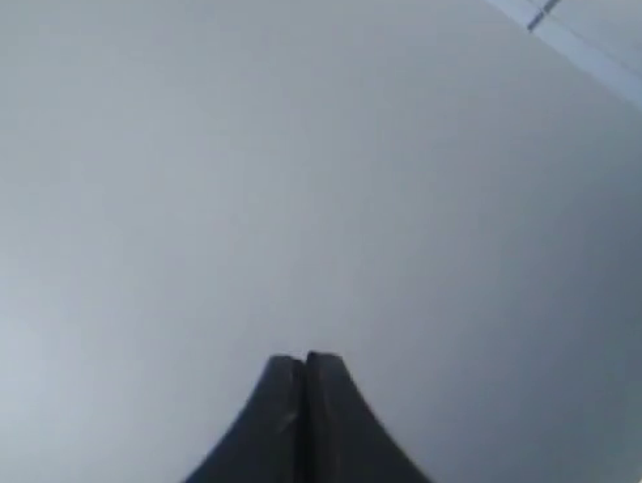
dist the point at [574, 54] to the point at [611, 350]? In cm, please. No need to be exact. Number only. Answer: 38
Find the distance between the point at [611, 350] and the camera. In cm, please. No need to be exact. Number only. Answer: 83
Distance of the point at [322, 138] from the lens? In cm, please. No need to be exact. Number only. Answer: 80
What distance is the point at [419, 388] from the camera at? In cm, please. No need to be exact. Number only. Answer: 81
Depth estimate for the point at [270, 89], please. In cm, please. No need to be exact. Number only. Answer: 80
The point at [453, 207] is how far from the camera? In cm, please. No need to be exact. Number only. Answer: 82
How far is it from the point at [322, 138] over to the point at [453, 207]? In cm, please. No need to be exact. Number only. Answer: 19
